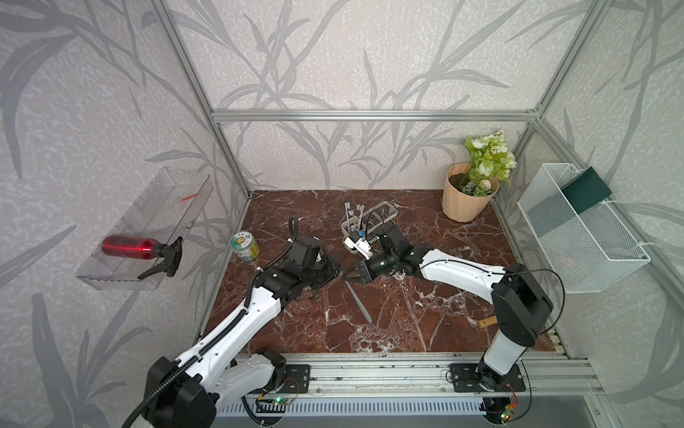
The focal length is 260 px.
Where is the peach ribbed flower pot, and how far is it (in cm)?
(460, 205), 102.9 cm
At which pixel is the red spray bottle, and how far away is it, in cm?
(138, 247), 55.6 cm
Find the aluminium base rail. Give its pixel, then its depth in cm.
(333, 376), 76.7 cm
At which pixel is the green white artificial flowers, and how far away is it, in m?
(491, 161), 0.933 m
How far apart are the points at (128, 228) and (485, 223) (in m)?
1.200
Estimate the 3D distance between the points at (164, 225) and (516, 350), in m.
0.953
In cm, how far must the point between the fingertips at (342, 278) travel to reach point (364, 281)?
9.6
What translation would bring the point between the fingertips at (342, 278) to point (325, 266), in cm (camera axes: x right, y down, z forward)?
-4.2, -5.1, -8.5
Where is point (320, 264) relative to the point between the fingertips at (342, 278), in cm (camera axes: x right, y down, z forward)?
-5.4, -5.8, -9.3
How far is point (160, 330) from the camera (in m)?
0.752
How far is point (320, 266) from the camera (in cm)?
68.3
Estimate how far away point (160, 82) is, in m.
0.749
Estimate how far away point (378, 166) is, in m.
1.174
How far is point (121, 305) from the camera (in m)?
0.631
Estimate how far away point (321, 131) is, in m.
1.036
